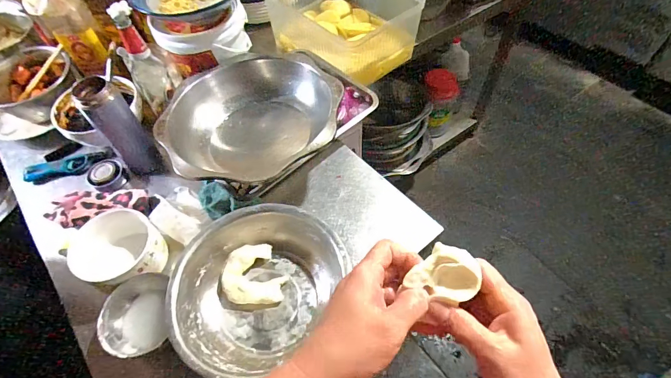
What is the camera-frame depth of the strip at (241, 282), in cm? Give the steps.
Edges: (220, 277), (289, 277)
Real size across the view ≈ 12.0 cm
Apparent size = 289 - 220 = 69 px
Focal length ≈ 360 px
Distance from the camera = focal length * real size / apparent size = 360 * 12.0 / 69 = 62.6 cm
